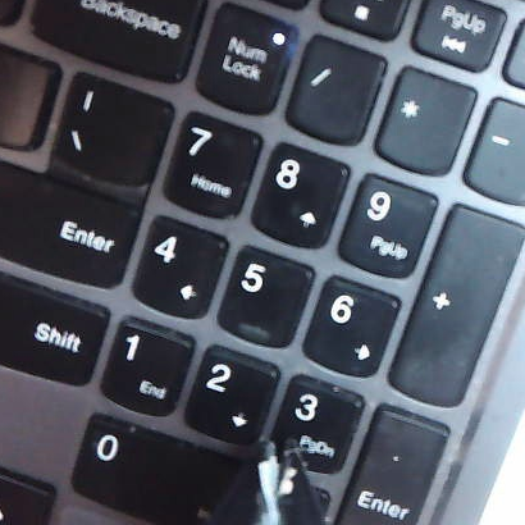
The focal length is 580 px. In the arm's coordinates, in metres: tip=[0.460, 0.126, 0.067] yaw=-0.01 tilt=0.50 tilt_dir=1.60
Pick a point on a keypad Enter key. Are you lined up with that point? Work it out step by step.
Keypad Enter key: at (391, 479)
Going straight down, the gripper lands at: (278, 423)
Offset right in the image ≈ 0.020 m
Offset up in the image ≈ -0.010 m
Image right, in the arm's axes = (cos(yaw), sin(yaw)) = (cos(-0.01), sin(-0.01)) = (1.000, -0.010)
Image up, in the arm's axes = (-sin(yaw), cos(yaw)) = (0.010, 1.000)
Move = offset right × image right + offset up × image up = 0.020 × (1.000, -0.010) + (-0.010) × (0.010, 1.000) = (0.020, -0.010) m
Goal = tip + move = (0.460, 0.126) + (0.020, -0.010) = (0.480, 0.116) m
Length of the move = √(0.020² + (-0.010)²) = 0.022 m
Lined up (within 0.02 m)? 0.022 ≥ 0.02, so no
